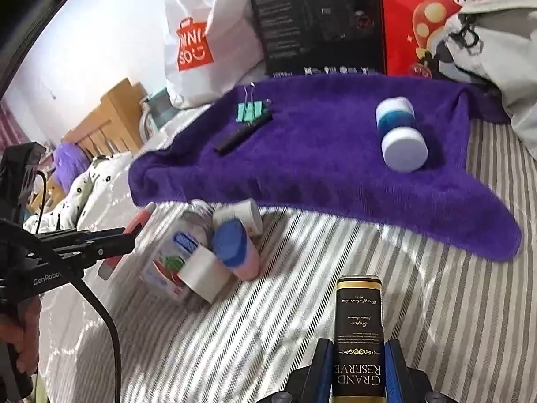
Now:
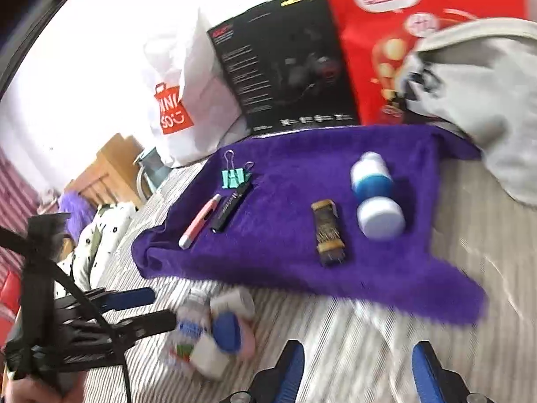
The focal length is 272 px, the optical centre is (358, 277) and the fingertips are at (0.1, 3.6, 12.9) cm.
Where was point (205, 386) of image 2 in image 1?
[191, 314]
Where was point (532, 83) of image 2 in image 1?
out of view
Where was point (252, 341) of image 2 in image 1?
[257, 260]
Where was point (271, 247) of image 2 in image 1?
[287, 169]
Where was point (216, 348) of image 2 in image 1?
[213, 264]
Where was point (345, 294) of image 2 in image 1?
[373, 212]
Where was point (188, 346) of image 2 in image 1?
[178, 261]
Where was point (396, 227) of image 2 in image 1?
[420, 162]
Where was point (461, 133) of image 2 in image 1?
[492, 92]
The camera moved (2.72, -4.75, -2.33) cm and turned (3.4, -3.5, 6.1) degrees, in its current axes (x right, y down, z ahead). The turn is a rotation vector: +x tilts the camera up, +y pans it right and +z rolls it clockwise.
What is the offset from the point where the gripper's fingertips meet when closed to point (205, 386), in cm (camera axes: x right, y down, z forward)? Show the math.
Match in image 1: (191, 314)
Lens distortion: too large to triangulate
Estimated depth ≈ 20.0 cm
Right of the camera ≈ -13.6 cm
Down from the camera ≈ 9.7 cm
From the fingertips = (right, down, depth) - fingertips = (-13.6, 9.7, 20.0) - (0.1, 3.6, 12.9) = (-13.7, 6.1, 7.1) cm
If I closed now, would that point be between the fingertips? no
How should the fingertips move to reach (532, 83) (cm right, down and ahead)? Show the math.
Match in image 1: out of view, so can't triangulate
Estimated depth ≈ 13.5 cm
Right of the camera ≈ 13.3 cm
Down from the camera ≈ -14.9 cm
From the fingertips = (right, down, depth) - fingertips = (13.3, -14.9, 13.5) - (0.1, 3.6, 12.9) = (13.2, -18.5, 0.6) cm
If I closed now, would that point be between the fingertips? no
